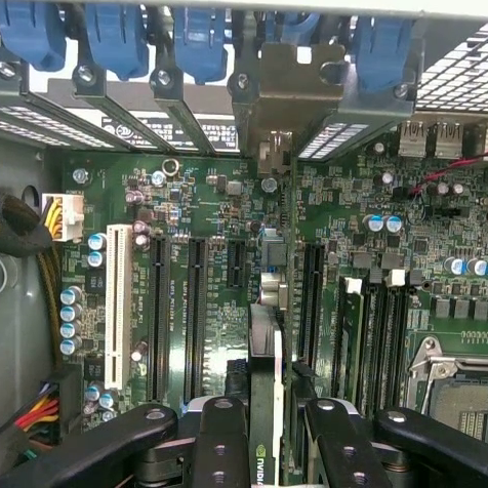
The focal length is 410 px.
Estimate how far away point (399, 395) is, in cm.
22.1
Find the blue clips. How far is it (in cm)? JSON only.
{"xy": [199, 42], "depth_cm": 9.0}
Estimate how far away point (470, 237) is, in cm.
21.5
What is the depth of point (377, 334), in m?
0.219
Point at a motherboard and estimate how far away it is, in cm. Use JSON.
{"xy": [434, 232], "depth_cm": 21.5}
